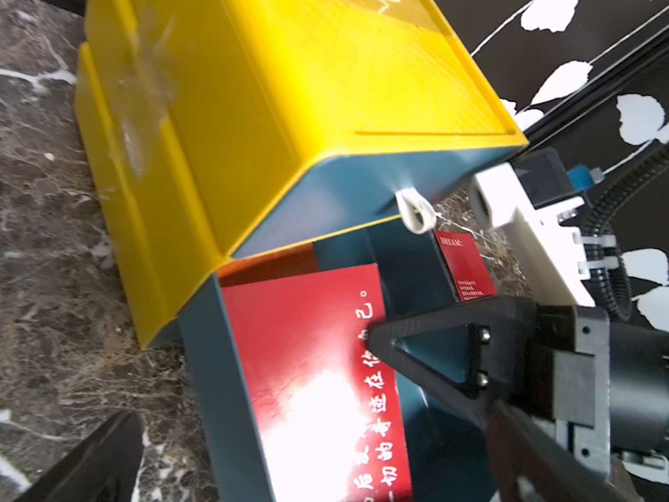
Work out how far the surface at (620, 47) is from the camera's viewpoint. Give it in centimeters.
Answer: 61.8 centimeters
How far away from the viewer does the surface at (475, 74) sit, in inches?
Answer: 8.5 inches
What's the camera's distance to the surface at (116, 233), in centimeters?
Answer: 24.2 centimeters
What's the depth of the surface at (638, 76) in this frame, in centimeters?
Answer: 64.8 centimeters
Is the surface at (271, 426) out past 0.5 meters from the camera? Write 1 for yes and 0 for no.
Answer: 0
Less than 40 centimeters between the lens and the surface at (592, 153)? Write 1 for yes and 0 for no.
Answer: 0
